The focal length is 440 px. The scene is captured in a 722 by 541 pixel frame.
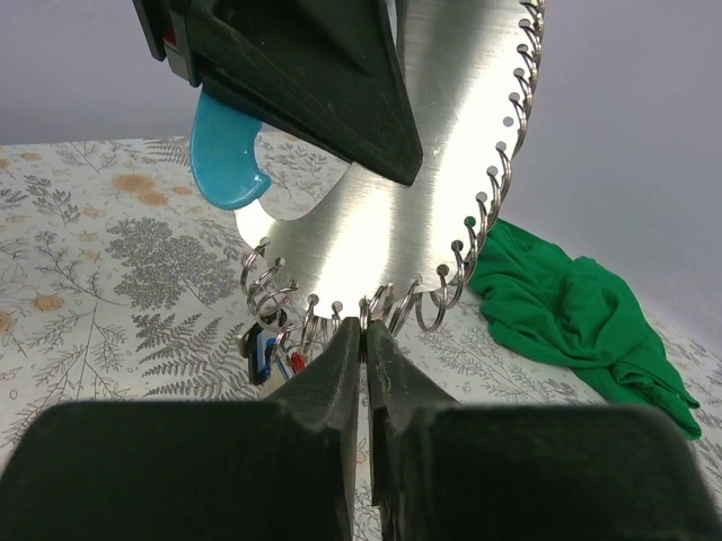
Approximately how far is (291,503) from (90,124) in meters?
0.70

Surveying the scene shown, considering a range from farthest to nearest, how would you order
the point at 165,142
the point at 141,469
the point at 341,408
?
the point at 165,142
the point at 341,408
the point at 141,469

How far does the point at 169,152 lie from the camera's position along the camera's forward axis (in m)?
0.59

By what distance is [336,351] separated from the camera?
11.1 cm

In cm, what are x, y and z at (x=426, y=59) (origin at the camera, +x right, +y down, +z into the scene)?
(2.2, -7.8, 15.8)

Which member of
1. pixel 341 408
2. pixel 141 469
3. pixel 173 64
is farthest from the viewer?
pixel 173 64

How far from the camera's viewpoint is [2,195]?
436 mm

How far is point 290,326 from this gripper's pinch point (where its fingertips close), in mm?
26

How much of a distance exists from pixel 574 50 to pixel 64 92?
0.67m

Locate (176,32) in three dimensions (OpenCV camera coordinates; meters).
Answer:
(-0.051, -0.066, 0.118)

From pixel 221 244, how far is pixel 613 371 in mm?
413

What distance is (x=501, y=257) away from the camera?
1.596 feet

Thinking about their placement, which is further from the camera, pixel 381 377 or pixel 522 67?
pixel 522 67

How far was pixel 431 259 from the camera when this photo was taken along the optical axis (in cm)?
14.9

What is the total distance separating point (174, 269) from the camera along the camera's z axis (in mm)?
414

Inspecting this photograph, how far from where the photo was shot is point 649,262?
0.59 meters

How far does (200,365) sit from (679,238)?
1.903ft

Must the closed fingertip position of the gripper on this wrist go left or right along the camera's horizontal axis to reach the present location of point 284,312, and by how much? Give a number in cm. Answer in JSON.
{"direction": "left", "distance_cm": 2.8}

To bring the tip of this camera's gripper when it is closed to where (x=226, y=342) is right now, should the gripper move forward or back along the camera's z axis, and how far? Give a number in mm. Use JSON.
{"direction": "forward", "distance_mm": 212}

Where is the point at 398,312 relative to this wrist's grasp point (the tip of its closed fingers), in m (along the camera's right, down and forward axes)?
(0.012, -0.006, 0.002)

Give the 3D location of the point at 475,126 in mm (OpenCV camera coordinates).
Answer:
(38, -51, 152)

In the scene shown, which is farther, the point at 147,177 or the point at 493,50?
the point at 147,177

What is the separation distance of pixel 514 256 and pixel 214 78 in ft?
1.40

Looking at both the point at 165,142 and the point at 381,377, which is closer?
the point at 381,377

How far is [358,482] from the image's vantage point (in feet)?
0.97

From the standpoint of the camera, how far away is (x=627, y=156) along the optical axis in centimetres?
57.1

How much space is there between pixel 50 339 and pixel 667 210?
67.2 centimetres
